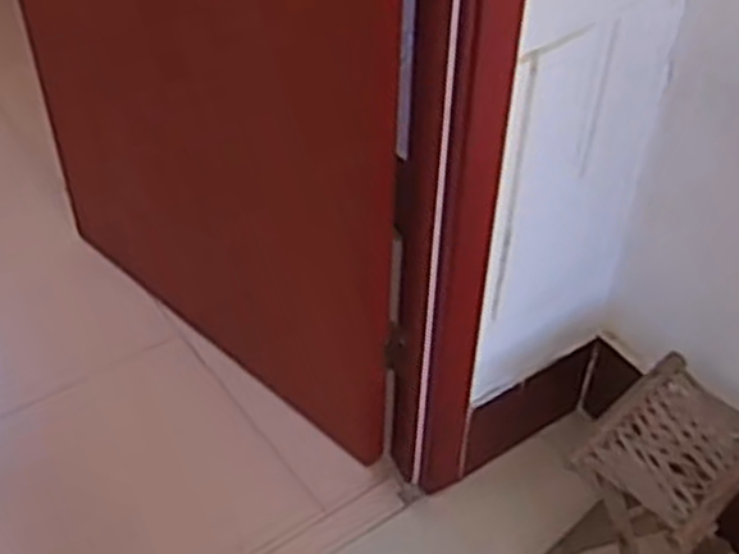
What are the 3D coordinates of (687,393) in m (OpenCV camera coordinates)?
(0.488, 0.179, 1.515)

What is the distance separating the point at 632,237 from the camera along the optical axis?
1.61 metres

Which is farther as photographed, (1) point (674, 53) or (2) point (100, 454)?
(2) point (100, 454)

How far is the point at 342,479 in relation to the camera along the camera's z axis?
1.78m

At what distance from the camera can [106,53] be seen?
174.4cm

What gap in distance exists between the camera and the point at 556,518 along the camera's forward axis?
1.71 m

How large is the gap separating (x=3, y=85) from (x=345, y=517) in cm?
143.1

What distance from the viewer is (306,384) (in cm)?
185.6

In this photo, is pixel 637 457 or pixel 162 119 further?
pixel 162 119

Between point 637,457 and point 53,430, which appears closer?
point 637,457

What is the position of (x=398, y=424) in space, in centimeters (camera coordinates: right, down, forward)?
(5.1, 24.8, 170.4)

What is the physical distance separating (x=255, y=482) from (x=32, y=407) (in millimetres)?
414

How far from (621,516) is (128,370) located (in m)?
0.92

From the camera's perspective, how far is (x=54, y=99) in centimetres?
195.6

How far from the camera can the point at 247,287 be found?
1838 mm

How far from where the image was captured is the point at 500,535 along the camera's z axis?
1.69m

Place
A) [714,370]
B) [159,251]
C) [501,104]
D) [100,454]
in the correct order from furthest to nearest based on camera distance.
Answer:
[159,251], [100,454], [714,370], [501,104]

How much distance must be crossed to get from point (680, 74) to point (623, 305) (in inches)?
17.37

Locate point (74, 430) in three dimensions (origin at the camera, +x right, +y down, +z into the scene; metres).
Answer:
(-0.499, 0.266, 1.810)

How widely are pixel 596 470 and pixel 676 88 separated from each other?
0.56 m

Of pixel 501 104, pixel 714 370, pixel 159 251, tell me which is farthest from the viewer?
pixel 159 251

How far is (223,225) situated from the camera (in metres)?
1.79

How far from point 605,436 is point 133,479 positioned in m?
0.80
